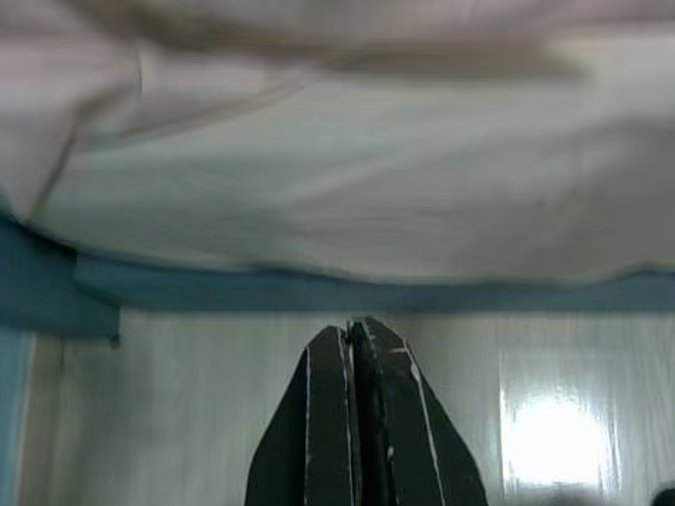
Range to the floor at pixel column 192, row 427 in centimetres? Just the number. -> 71
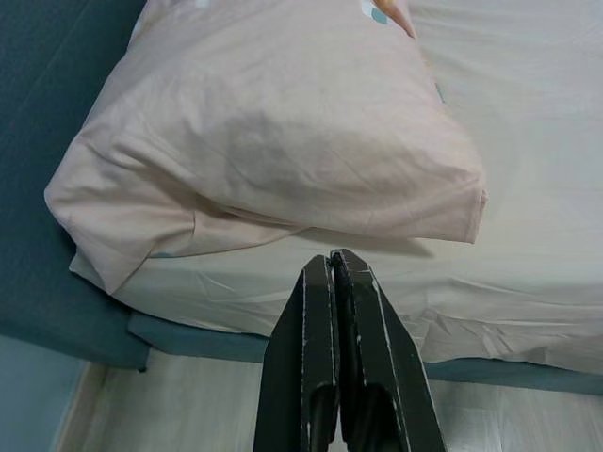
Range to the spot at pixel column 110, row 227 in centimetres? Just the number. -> 37
